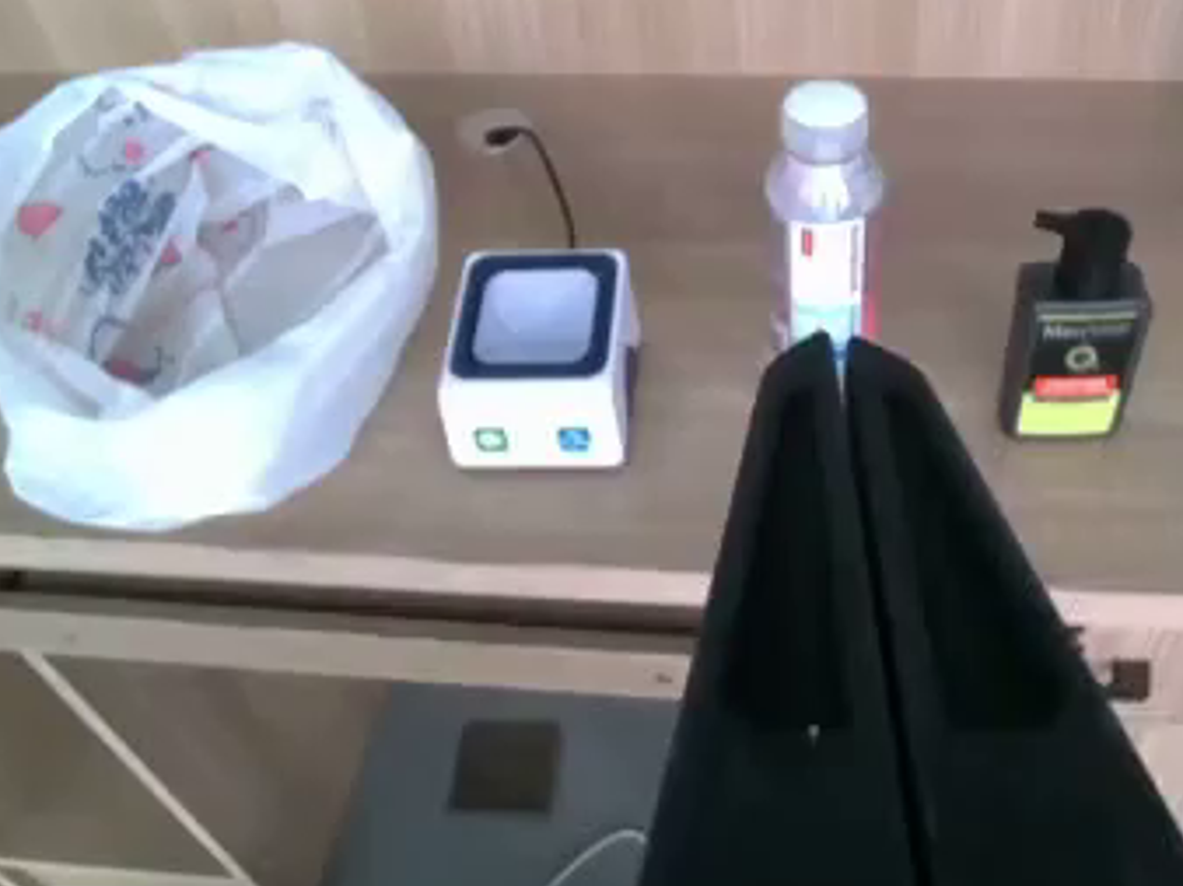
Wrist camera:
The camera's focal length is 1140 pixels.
Q: To push the black pump bottle seen at (1076,334) toward the white barcode scanner, should I put my hand on the right or left side of the black pump bottle seen at (1076,334), as seen from the camera?
A: Right
Q: Is it false or true that the white barcode scanner lies on the side of the black pump bottle seen at (1076,334) opposite the left?
A: False
Q: To photograph it on a seamless paper sweep, which of the white plastic shopping bag seen at (183,264) or the black pump bottle seen at (1076,334) would need the shorter sheet?
A: The black pump bottle
